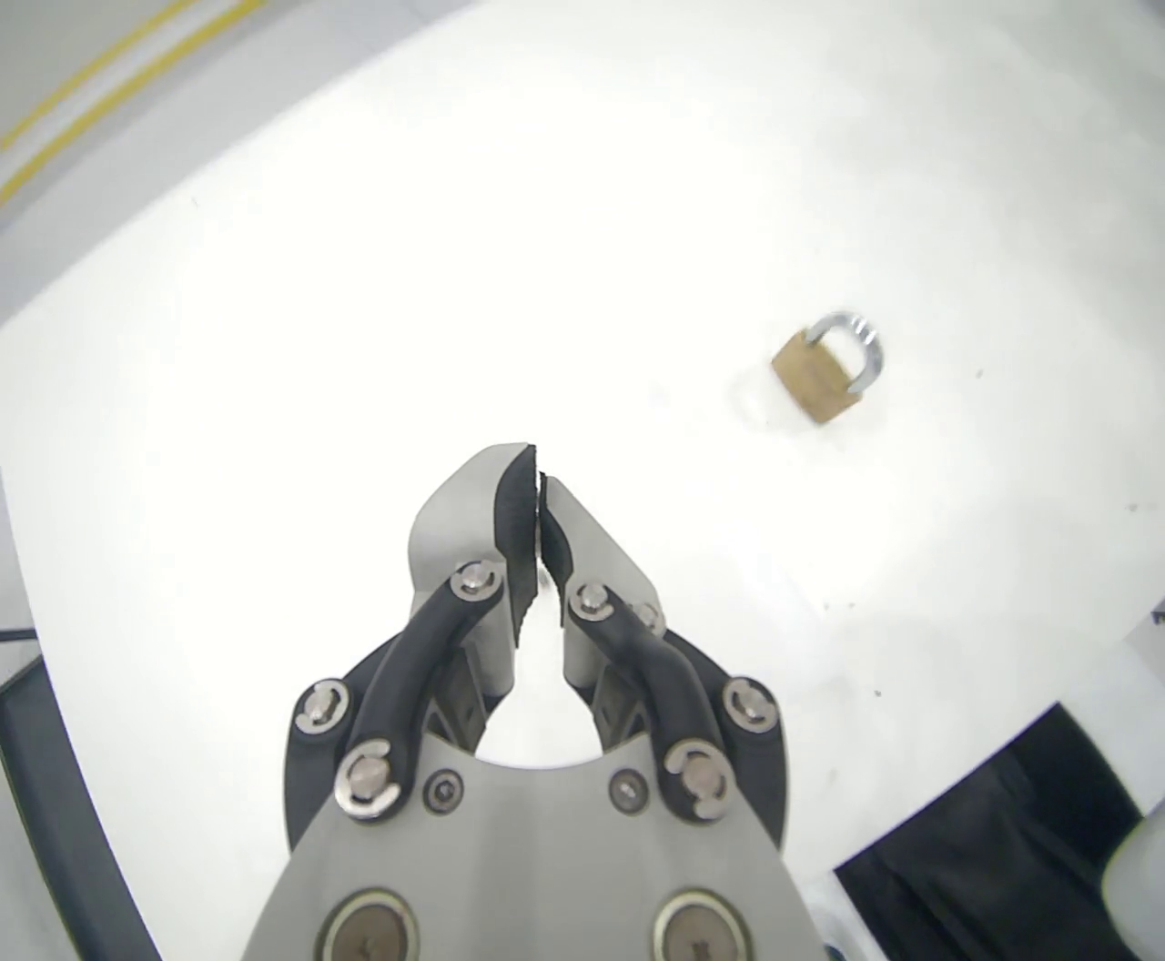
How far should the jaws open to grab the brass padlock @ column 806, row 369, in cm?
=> about 4 centimetres
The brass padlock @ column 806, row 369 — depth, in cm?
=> about 21 centimetres
